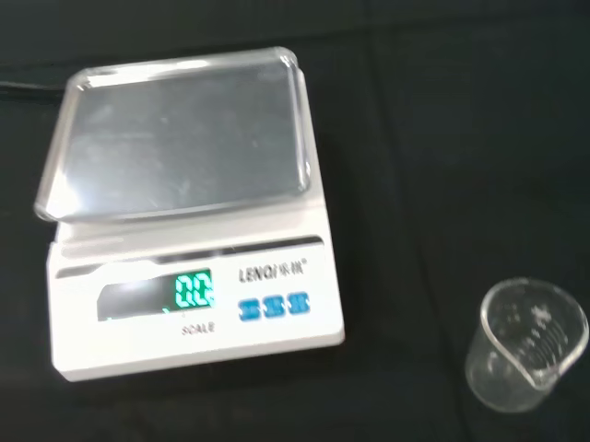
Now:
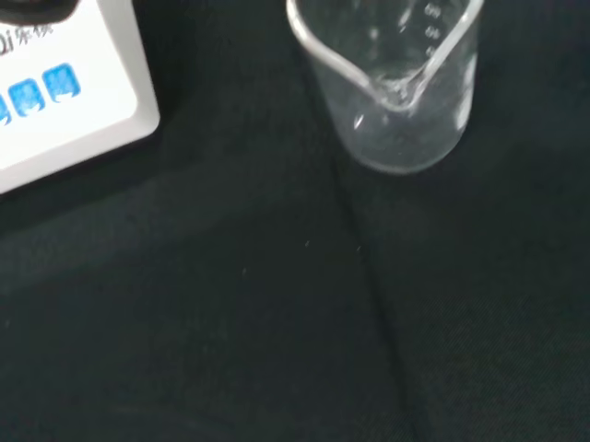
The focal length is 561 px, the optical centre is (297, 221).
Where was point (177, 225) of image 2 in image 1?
[349, 409]
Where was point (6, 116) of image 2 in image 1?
[258, 315]
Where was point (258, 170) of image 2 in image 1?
[407, 385]
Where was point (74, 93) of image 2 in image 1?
[305, 311]
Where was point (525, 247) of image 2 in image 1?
out of view
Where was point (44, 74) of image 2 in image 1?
[289, 295]
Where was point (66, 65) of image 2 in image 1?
[304, 293]
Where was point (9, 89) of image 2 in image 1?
[264, 299]
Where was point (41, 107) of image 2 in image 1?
[282, 315]
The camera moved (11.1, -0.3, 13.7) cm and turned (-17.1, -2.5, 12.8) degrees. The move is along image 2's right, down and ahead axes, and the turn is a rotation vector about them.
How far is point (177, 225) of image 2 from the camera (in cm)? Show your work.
Match in image 1: (349, 409)
Lens distortion: small
Corrected for the turn = (349, 409) rotated by (17.1, 2.5, -12.8) degrees = (391, 219)
Disparity in x = 391 - 177 = 214 px
Pixels from centre = 391 - 297 = 94 px
Depth = (focal length * move right - pixels from centre * move ahead) / disparity = (561 * 11.1 - 94 * 13.7) / 214 = (6227.1 - 1287.8) / 214 = 4939.3 / 214 = 23.1 cm
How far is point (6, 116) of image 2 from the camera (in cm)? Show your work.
Match in image 1: (258, 315)
Lens distortion: small
Corrected for the turn = (258, 315) rotated by (17.1, 2.5, -12.8) degrees = (286, 151)
Disparity in x = 286 - 6 = 280 px
Pixels from centre = 286 - 297 = -11 px
Depth = (focal length * move right - pixels from centre * move ahead) / disparity = (561 * 11.1 - (-11) * 13.7) / 280 = (6227.1 - (-150.7)) / 280 = 6377.8 / 280 = 22.8 cm
